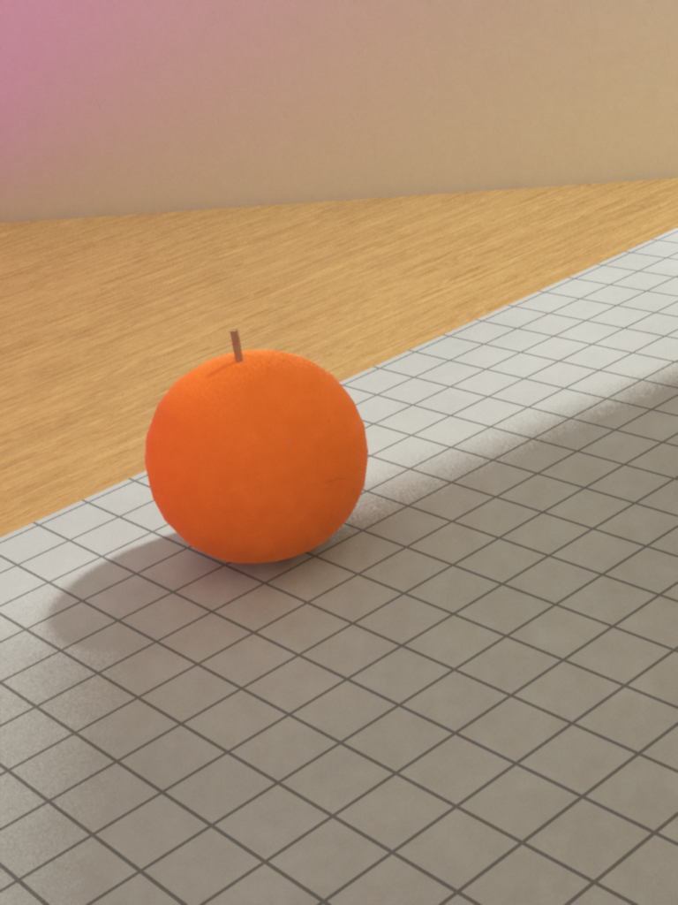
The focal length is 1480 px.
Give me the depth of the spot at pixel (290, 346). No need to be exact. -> 9 ft
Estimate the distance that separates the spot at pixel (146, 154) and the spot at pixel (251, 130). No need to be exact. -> 1 ft
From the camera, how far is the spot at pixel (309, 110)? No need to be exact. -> 12 ft
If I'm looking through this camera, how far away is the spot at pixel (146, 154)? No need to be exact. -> 12 ft
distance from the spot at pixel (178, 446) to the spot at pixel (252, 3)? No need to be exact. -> 10 ft
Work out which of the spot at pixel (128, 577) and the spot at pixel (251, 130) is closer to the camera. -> The spot at pixel (128, 577)
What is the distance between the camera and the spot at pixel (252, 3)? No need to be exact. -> 11 ft
